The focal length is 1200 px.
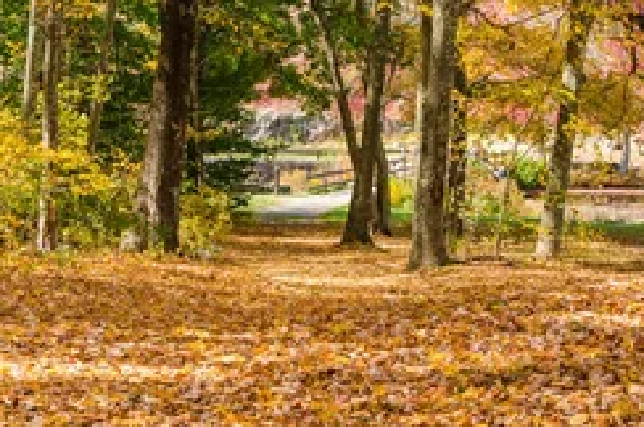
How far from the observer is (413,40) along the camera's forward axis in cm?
2229

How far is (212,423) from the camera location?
6.15m

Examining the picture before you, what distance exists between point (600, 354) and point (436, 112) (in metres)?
5.88

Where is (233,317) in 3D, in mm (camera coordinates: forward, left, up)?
(9248, 678, -788)

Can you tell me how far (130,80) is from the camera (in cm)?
2256

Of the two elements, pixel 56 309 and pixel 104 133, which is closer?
pixel 56 309

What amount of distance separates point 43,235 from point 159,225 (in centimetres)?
172

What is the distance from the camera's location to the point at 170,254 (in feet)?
43.0

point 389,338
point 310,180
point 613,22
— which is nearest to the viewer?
point 389,338

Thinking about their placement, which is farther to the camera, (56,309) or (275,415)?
(56,309)

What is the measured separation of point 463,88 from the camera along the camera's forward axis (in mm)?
19387

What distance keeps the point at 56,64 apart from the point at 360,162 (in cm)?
833

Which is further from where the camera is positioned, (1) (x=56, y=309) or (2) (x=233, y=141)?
(2) (x=233, y=141)

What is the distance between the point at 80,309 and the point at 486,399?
150 inches

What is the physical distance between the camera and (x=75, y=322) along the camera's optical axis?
8573 millimetres

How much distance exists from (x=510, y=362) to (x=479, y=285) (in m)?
4.32

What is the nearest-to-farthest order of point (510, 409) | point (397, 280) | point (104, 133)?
point (510, 409), point (397, 280), point (104, 133)

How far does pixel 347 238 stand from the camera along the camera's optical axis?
838 inches

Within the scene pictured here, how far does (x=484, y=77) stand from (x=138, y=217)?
345 inches

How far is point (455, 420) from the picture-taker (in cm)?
610

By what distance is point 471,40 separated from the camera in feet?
58.3

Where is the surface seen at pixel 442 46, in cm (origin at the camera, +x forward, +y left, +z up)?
(1267, -127, 178)

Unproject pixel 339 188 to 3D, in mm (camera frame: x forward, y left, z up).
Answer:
(40623, -567, 860)
